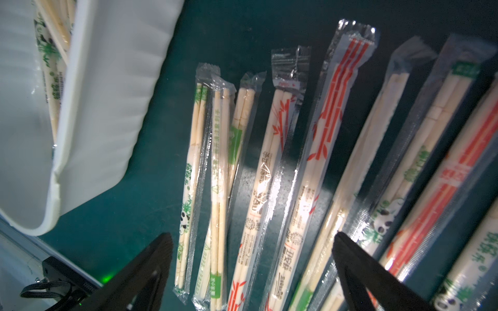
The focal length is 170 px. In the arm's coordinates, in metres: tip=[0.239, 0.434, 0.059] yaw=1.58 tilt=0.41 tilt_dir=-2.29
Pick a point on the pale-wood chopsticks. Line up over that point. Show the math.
Pale-wood chopsticks: pixel (265, 172)
Going straight down, the gripper lands at: (266, 207)
Offset right in the picture ≈ -0.002 m
Offset up in the picture ≈ 0.027 m
Picture right, in the arm's axes = (cos(yaw), sin(yaw)) = (cos(1.58), sin(1.58)) = (-0.009, 1.000)
Picture up, in the arm's axes = (-sin(yaw), cos(yaw)) = (-1.000, -0.009)
Move = offset right × picture right + offset up × picture up = -0.002 × (-0.009, 1.000) + 0.027 × (-1.000, -0.009) = (-0.027, -0.002) m
Goal = tip + move = (0.239, 0.434) + (-0.027, -0.002) = (0.212, 0.432) m
Length of the move = √((-0.027)² + (-0.002)²) = 0.027 m
Already lined up (within 0.02 m)? 0.027 ≥ 0.02, so no
